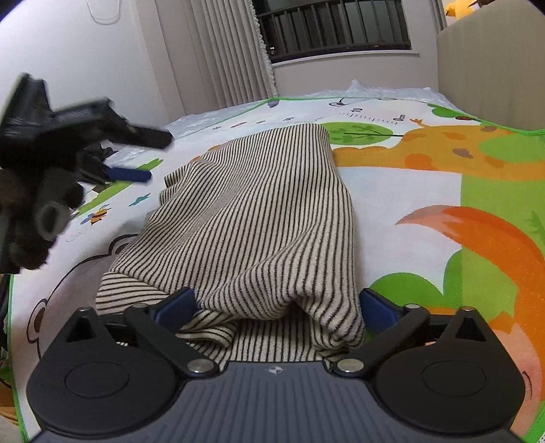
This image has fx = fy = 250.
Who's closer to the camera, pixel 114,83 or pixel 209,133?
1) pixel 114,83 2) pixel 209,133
2
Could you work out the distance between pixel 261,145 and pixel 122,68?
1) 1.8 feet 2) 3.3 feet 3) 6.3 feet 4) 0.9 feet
3
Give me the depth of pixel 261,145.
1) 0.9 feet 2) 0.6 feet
1
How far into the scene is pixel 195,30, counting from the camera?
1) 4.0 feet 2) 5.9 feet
2
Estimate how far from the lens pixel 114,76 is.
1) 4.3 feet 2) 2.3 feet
1
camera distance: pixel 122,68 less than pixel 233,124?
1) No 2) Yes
1
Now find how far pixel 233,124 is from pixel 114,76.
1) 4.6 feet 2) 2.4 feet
1
